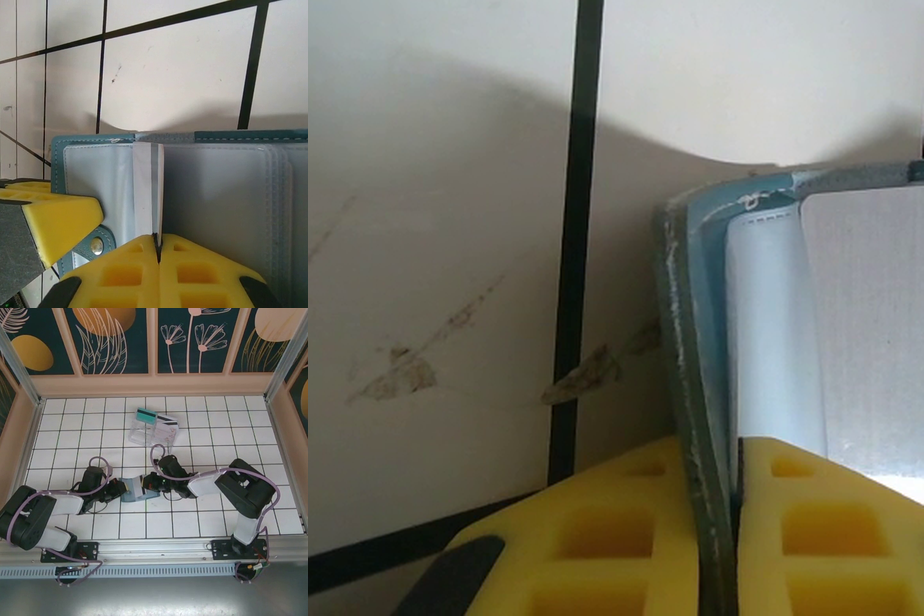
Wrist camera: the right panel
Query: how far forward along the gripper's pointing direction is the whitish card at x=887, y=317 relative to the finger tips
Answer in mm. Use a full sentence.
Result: The forward offset of the whitish card at x=887, y=317 from the gripper's fingertips along the gripper's axis is 32 mm.
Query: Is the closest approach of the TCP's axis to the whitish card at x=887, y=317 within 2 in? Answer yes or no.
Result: yes
